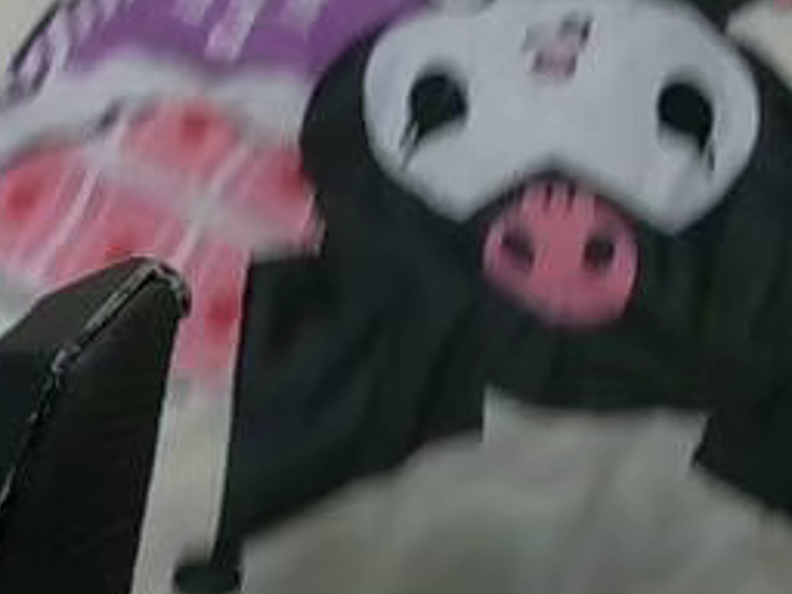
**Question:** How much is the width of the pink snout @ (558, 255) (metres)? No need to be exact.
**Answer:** 0.04 metres

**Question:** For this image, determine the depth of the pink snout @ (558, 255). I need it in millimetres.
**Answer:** 321 millimetres

